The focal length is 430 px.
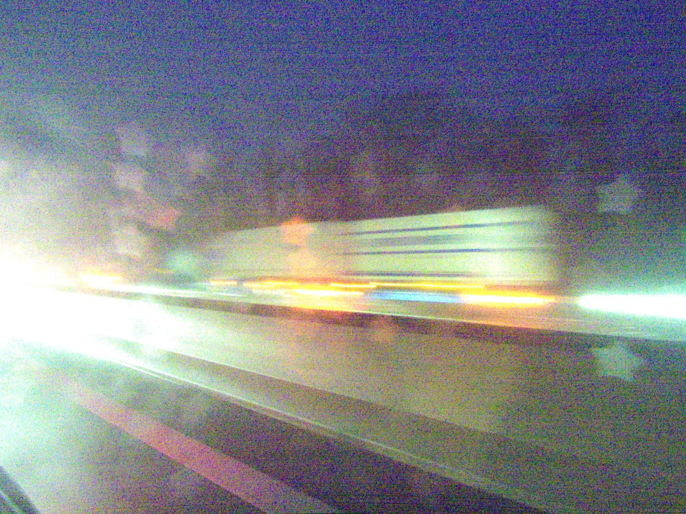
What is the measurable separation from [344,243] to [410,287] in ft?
13.1

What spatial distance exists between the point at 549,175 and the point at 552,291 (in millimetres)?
43719

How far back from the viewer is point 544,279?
14.8 meters

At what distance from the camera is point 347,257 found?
19.9 metres

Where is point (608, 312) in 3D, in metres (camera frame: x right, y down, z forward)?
(11.21, 2.30, 18.49)

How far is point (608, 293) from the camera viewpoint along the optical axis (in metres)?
18.5

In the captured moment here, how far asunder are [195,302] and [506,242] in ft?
37.8

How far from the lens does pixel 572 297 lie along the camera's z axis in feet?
47.4

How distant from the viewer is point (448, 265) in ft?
54.7

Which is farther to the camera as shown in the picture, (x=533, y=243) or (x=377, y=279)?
(x=377, y=279)

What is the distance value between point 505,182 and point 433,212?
2.93 meters

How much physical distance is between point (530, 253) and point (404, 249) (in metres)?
4.95

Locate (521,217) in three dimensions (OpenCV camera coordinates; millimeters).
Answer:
(6186, -1331, 15054)

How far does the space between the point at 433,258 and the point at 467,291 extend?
1851 mm

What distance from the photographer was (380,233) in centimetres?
1870

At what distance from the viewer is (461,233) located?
1639cm

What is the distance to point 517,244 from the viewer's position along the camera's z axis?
49.4 feet

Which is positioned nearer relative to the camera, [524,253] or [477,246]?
[524,253]

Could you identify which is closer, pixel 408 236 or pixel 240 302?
pixel 240 302

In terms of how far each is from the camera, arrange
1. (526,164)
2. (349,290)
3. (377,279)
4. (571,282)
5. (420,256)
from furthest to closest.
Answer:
(526,164)
(349,290)
(377,279)
(420,256)
(571,282)

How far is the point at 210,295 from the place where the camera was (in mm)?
8401

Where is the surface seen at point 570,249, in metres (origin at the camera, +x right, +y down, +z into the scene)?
(7.44, -0.22, 14.22)

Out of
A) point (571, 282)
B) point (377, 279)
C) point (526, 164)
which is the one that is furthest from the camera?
point (526, 164)
